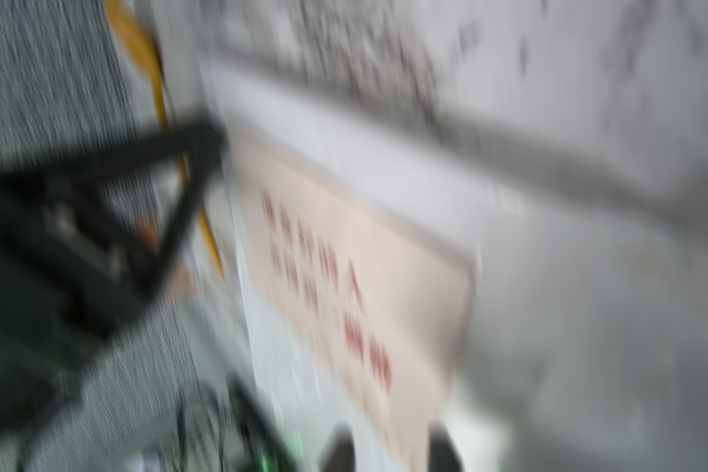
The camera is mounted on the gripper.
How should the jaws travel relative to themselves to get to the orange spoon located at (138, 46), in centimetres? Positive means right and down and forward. -16.6, -10.1, 19.5
